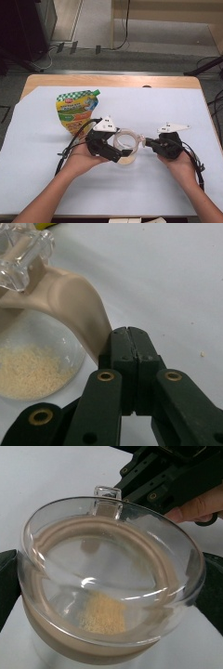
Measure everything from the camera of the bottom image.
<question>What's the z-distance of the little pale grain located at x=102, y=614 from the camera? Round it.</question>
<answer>8 cm</answer>
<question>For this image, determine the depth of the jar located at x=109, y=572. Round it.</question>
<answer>9 cm</answer>
